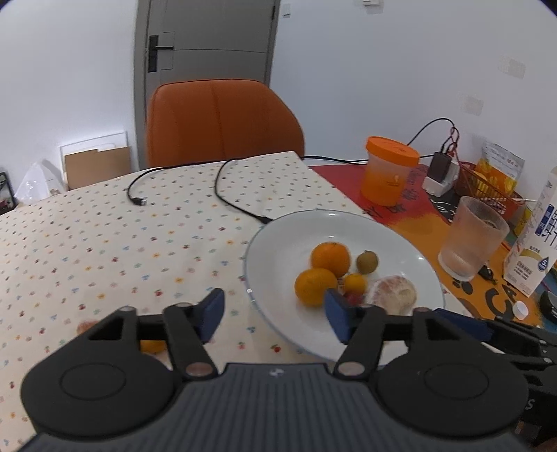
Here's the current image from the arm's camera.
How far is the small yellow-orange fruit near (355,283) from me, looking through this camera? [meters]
About 0.232 meters
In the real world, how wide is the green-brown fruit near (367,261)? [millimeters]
About 28 millimeters
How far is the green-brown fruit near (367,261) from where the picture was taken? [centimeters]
About 27.3 centimeters
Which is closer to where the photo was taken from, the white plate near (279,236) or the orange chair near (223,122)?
The white plate
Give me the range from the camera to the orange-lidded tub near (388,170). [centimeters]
About 40.4 centimeters
